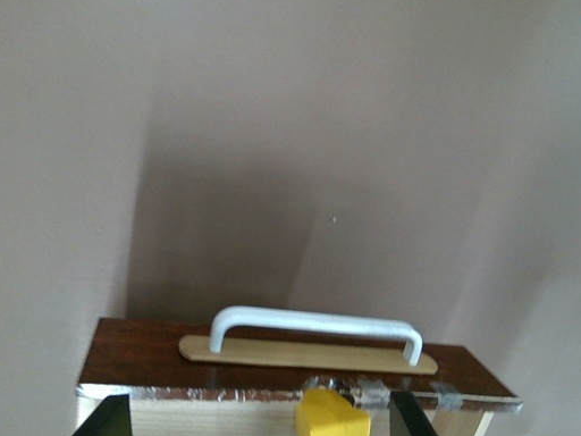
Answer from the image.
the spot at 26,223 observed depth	385 mm
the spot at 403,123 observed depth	428 mm
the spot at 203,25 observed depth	361 mm
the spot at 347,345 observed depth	353 mm
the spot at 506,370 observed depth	590 mm
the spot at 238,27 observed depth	367 mm
